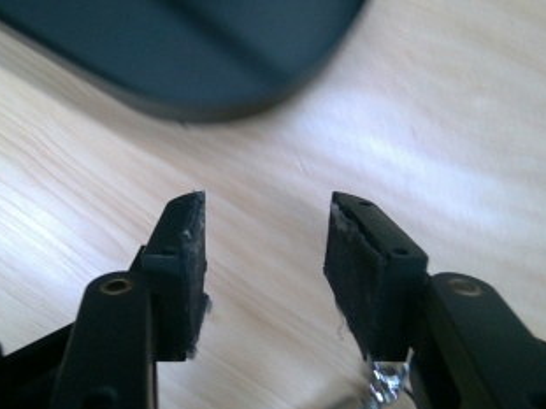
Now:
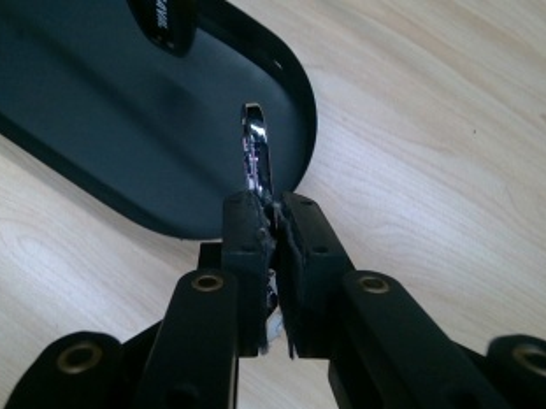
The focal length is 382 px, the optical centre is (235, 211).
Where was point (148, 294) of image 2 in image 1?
[140, 205]
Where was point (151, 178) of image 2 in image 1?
[137, 39]
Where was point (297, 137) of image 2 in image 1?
out of view
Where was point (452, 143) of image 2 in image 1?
out of view
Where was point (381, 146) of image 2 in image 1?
out of view
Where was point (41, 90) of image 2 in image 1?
out of view
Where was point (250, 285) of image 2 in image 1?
on the gripper
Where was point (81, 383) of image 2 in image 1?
on the gripper
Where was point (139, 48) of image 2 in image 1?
out of view
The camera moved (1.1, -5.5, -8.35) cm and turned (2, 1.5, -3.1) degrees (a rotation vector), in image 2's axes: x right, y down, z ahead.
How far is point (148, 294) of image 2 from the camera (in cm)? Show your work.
Match in image 1: (140, 205)
Lens distortion: small
Without the rotation = (140, 205) rotated by (-2, -1.5, 3.1) degrees = (129, 213)
Shift in y = 213 − 294 = -81 px
Pixels from centre = 213 − 211 = 2 px
Depth = (focal length × move down − pixels from centre × move ahead) ÷ shift = (382 × (-5.5) − 2 × (-8.35)) ÷ (-81) = (-2101 − (-16.7)) ÷ (-81) = -2084.3 ÷ (-81) = 25.7 cm
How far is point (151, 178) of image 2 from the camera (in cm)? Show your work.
Match in image 1: (137, 39)
Lens distortion: small
Without the rotation = (137, 39) rotated by (-2, -1.5, 3.1) degrees = (137, 48)
Shift in y = 48 − 178 = -130 px
Pixels from centre = 48 − 211 = -163 px
Depth = (focal length × move down − pixels from centre × move ahead) ÷ shift = (382 × (-5.5) − (-163) × (-8.35)) ÷ (-130) = (-2101 − 1361.05) ÷ (-130) = -3462.05 ÷ (-130) = 26.6 cm
